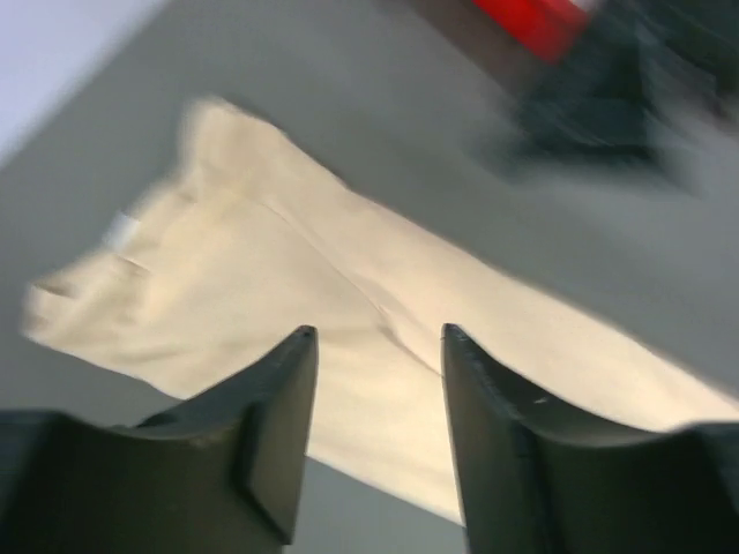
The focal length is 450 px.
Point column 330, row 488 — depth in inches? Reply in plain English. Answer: The depth is 14.2 inches.
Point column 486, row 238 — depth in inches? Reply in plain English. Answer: The depth is 14.7 inches.
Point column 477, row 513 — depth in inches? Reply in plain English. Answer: The depth is 3.7 inches.
